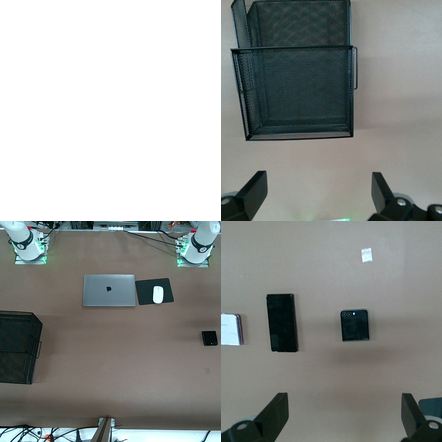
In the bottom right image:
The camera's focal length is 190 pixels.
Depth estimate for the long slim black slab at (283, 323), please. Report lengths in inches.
19.9 inches
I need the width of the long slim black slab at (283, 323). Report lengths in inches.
2.9 inches
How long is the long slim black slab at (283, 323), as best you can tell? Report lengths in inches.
6.1 inches
